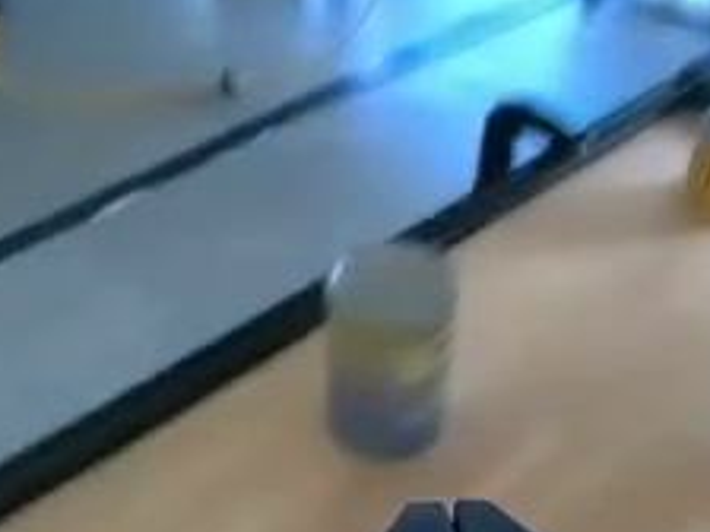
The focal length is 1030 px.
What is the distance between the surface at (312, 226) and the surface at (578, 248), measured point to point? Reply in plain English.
Best guess: 4.9 ft.

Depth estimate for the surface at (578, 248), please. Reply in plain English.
Roughly 2.4 ft from the viewpoint.

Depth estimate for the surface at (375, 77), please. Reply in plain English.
About 8.8 ft from the camera.

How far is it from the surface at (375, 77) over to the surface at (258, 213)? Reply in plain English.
Roughly 2.2 ft in a straight line.

